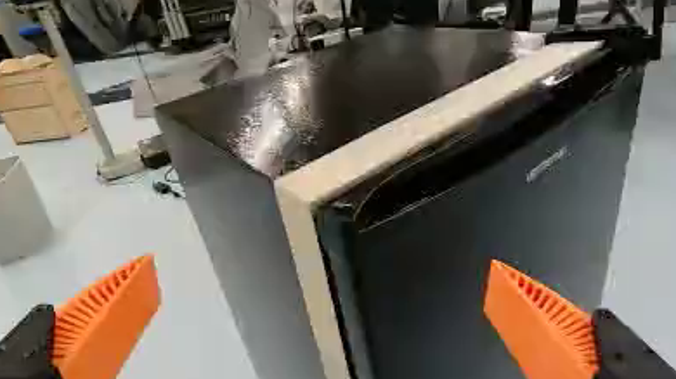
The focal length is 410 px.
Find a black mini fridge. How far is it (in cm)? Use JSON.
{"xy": [363, 177], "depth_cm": 29.8}
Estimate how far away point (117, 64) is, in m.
5.819
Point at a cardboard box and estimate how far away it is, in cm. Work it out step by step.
Location: (30, 94)
Edges: (12, 59), (53, 139)
Apparent size = √((53 − 12)² + (139 − 59)²) = 90 px
True size ≈ 64.1 cm
Distance from the camera = focal length × true size / apparent size = 410 × 64.1 / 90 = 292.0 cm
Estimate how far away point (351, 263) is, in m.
0.284
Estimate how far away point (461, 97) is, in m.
0.396
